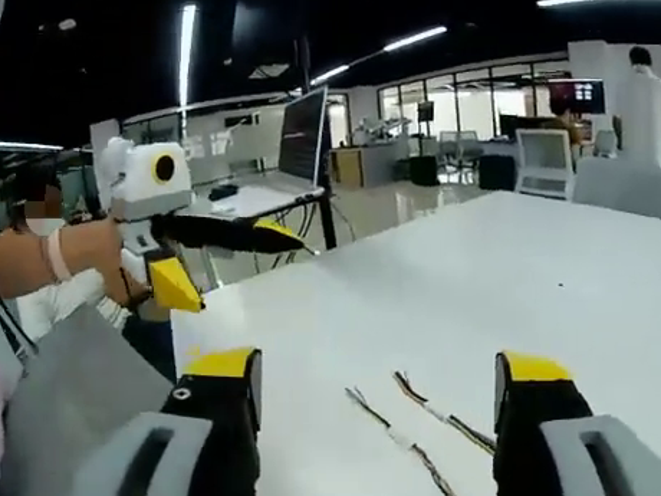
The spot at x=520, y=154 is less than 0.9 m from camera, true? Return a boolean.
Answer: False
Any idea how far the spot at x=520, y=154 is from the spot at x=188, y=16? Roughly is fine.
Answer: About 3.3 m
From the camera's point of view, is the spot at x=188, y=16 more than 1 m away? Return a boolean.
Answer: True
